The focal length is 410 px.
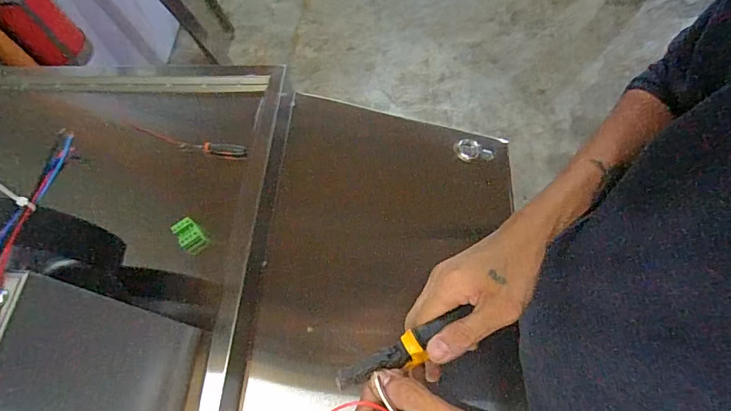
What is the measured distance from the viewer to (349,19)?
1.936 meters

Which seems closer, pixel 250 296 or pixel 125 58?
pixel 250 296

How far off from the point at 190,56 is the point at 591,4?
72.62 inches

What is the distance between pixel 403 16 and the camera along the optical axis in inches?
75.67

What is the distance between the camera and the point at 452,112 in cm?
169.7

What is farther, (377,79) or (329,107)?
(377,79)

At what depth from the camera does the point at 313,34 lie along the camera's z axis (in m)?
1.897

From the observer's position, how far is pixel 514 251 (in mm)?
339

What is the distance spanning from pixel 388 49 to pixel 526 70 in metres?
0.601

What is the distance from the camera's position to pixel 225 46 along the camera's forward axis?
6.234ft

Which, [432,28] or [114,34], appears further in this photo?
[432,28]

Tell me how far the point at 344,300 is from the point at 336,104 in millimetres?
284

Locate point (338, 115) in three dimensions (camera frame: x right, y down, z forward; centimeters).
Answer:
(-4.0, -13.1, 59.4)

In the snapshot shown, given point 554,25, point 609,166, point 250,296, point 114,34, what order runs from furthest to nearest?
point 554,25 > point 114,34 > point 250,296 > point 609,166

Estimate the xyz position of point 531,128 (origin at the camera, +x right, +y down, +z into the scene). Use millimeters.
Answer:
(660, -306, 1623)

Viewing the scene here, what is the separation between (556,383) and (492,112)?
1.446 m

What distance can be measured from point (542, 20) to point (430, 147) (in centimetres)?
156.9

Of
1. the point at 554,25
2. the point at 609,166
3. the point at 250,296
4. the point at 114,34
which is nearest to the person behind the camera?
the point at 609,166

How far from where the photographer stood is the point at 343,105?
1.936 ft

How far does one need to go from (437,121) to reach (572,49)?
659mm

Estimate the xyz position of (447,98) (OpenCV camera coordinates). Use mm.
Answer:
(343, -452, 1719)

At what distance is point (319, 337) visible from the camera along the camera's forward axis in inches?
21.99

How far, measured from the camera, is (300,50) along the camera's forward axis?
1.854 meters
